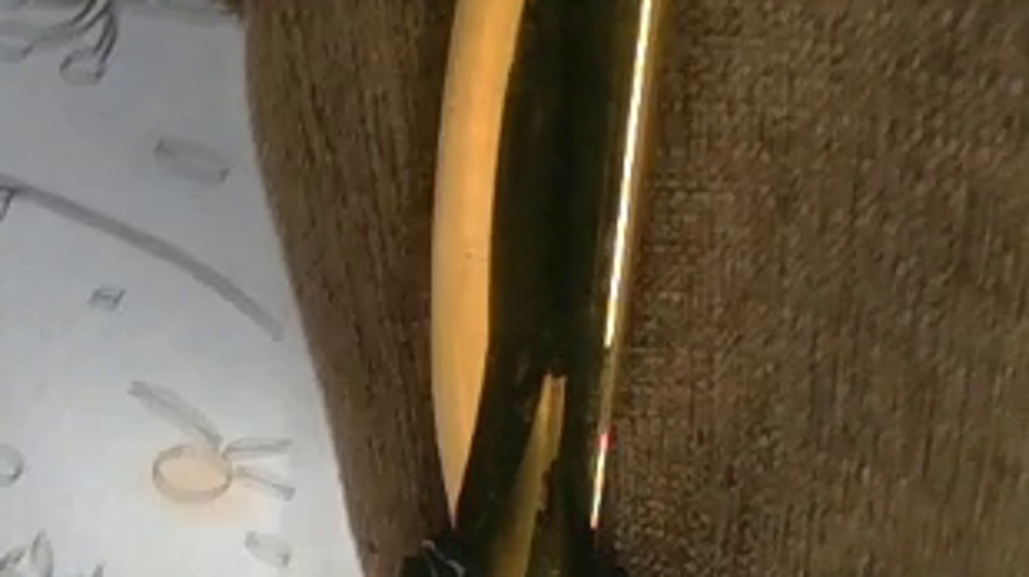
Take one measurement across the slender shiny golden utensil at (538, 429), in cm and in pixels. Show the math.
Real size ≈ 1.5 cm
Endpoints: (440, 418), (608, 438)
Size in the image = √((608 − 440)² + (438 − 418)²) = 169 px
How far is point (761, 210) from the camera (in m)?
0.122
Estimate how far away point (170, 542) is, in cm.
17.0
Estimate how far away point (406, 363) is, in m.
0.127
